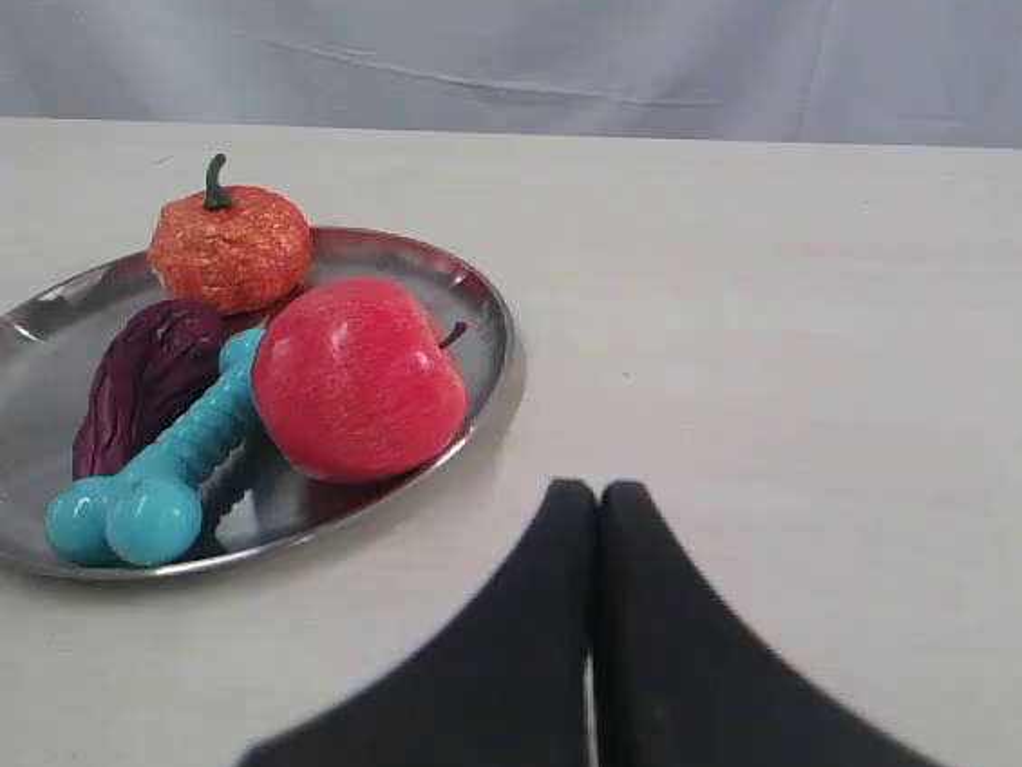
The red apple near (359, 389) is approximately 74 mm in width.
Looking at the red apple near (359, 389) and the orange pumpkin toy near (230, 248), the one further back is the orange pumpkin toy.
